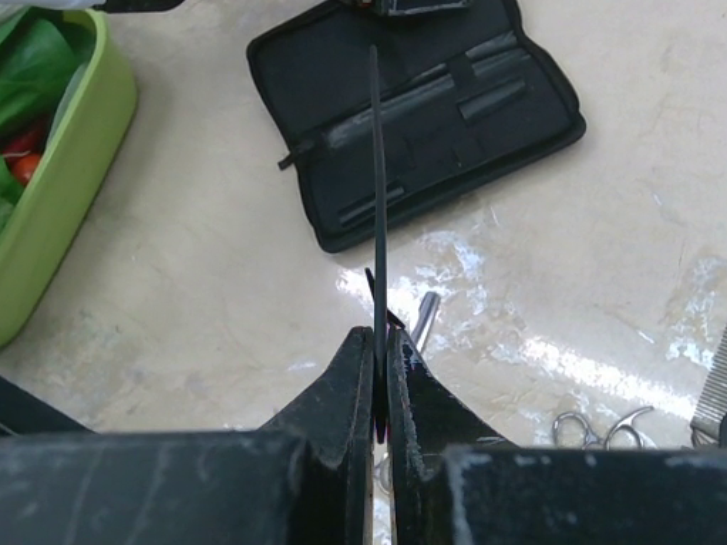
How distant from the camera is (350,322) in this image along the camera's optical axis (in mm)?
428

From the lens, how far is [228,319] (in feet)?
1.51

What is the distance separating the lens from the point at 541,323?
1.262 feet

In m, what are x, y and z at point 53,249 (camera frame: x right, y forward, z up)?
(-0.277, 0.508, 0.020)

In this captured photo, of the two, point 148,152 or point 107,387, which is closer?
point 107,387

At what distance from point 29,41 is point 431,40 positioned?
0.34 m

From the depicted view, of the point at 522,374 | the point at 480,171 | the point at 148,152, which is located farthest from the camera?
the point at 148,152

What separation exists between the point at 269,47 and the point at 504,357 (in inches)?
12.45

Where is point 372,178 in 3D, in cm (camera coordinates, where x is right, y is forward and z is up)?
(0.7, 44.0, 7.3)

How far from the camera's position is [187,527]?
31 mm

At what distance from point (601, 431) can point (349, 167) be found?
10.61 inches

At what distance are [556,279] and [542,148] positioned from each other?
95 millimetres

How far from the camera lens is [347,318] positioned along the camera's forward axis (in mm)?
429

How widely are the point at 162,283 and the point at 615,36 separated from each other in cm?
42.4

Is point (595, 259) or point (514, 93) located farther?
point (514, 93)

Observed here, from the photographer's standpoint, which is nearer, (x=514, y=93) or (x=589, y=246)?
(x=589, y=246)

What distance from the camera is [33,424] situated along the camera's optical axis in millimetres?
490

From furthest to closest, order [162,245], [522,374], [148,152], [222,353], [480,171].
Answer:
[148,152], [162,245], [222,353], [480,171], [522,374]

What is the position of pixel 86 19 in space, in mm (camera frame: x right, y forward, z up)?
(-246, 502, 224)

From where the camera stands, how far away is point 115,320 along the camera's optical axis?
494 millimetres

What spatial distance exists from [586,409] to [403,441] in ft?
1.06

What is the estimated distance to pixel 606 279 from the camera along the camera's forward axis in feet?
1.25

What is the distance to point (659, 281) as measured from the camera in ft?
1.21
